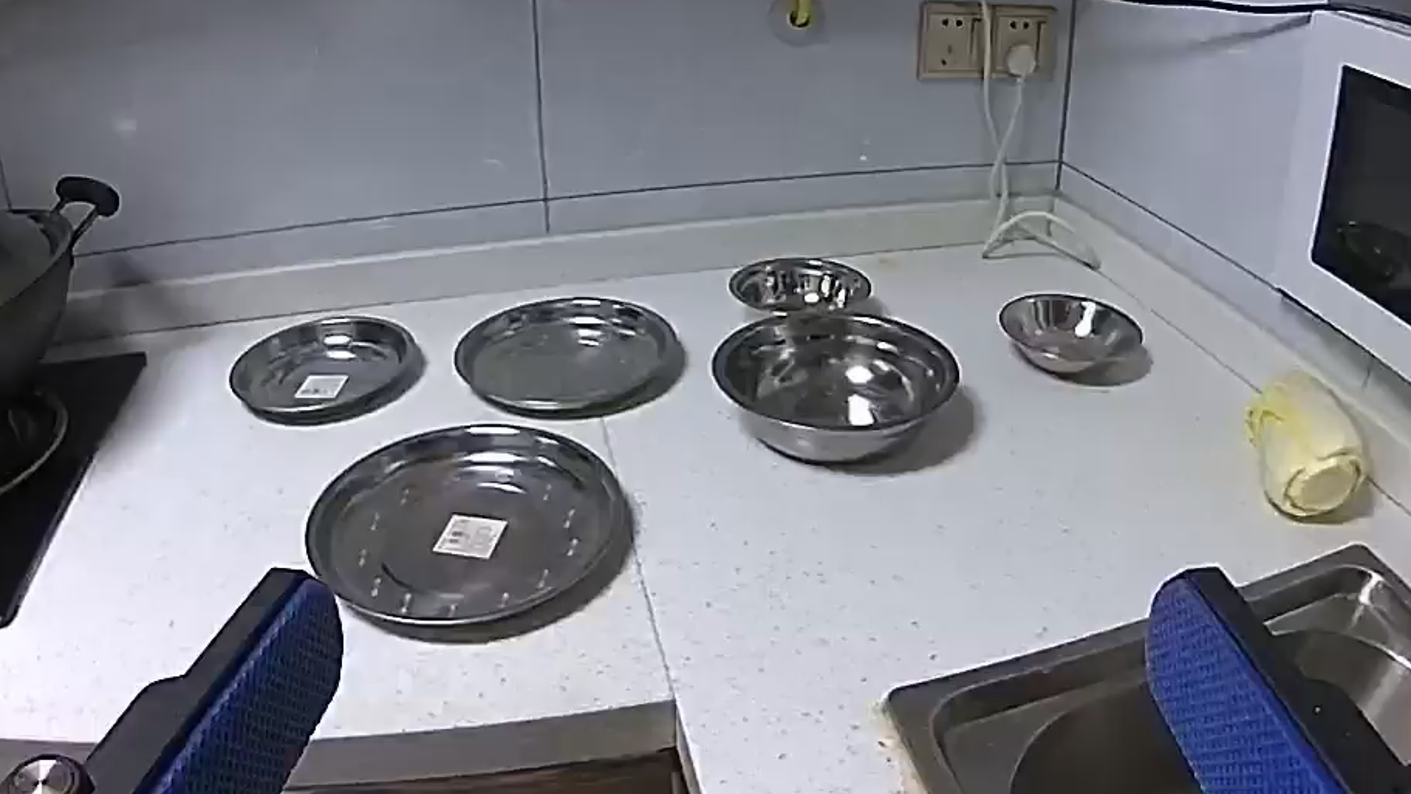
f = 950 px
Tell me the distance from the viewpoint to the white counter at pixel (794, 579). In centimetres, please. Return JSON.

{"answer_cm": 55.9}

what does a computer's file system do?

it organizes how files are stored and found on a drive.

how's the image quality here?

a bit soft and grainy

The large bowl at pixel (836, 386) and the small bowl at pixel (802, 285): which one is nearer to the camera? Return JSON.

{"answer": "large bowl"}

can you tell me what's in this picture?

a kitchen counter with shiny metal plates and bowls set out on it, a pale yellow-green vegetable on the right, a sink in the corner and a wok at the left edge.

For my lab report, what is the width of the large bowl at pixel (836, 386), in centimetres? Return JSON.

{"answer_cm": 17.6}

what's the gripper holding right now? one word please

nothing

